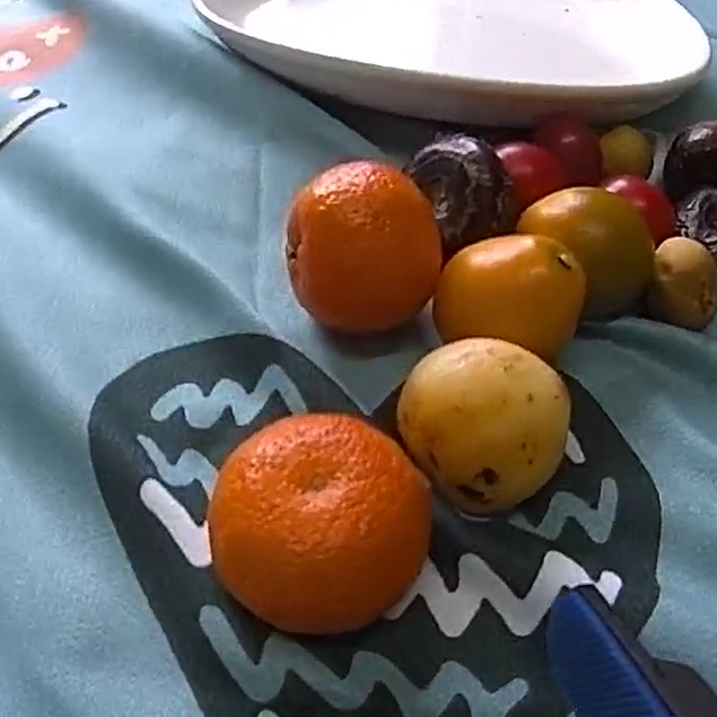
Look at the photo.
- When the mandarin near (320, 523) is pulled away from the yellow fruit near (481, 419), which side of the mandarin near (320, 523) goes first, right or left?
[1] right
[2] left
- 2
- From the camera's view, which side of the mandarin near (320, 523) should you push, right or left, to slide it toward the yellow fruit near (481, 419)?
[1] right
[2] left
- 2
